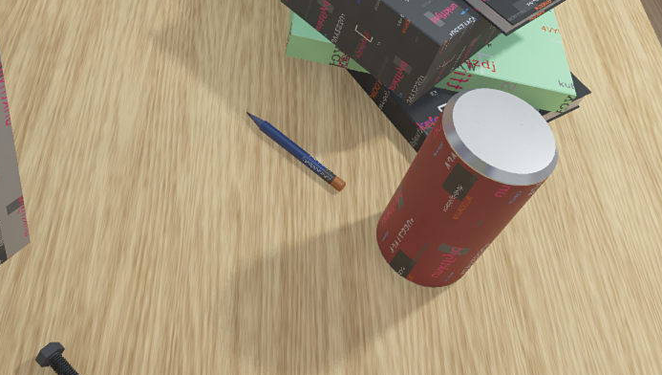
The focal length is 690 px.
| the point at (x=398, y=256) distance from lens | 42.8 cm. |
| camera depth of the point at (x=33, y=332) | 36.2 cm. |
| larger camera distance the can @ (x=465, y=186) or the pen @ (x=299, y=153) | The pen. |
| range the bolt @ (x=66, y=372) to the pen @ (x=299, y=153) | 20.5 cm. |
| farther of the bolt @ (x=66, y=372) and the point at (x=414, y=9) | The point at (x=414, y=9). |
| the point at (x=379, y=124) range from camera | 51.6 cm. |
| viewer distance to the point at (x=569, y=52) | 63.2 cm. |
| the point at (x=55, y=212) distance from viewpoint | 40.5 cm. |
